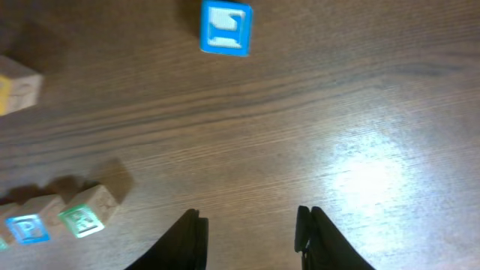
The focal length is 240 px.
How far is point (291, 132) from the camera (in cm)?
21.8
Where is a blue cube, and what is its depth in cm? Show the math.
Position in the image: (227, 16)
Edge pixels: (201, 25), (250, 30)
Apparent span = sqrt((250 - 201)^2 + (30 - 25)^2) = 49 px
Actual span: about 3.3 cm
Depth = focal length * actual span / apparent span = 240 * 3.3 / 49 = 16.2 cm
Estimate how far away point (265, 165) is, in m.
0.229
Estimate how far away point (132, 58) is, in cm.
19.6
